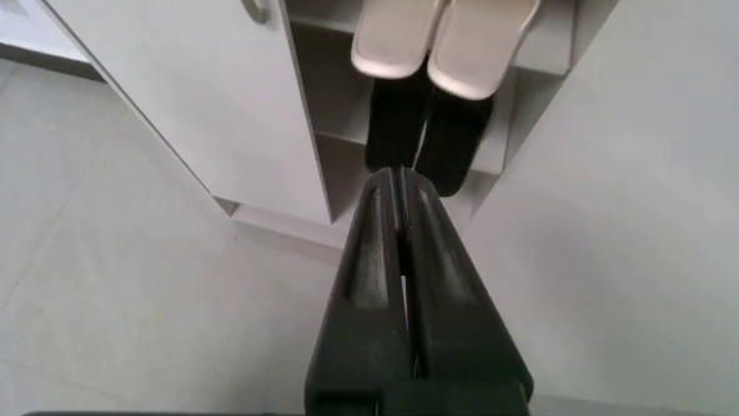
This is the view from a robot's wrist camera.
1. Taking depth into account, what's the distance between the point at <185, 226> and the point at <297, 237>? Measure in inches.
11.2 inches.
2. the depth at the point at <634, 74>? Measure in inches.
11.8 inches.
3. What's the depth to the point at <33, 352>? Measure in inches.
36.3 inches.
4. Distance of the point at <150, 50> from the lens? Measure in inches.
18.0 inches.
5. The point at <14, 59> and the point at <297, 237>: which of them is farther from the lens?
The point at <14, 59>.
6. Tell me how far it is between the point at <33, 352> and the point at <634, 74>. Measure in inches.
48.1 inches.
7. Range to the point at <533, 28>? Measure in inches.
17.8 inches.
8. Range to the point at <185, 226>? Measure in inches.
40.3 inches.
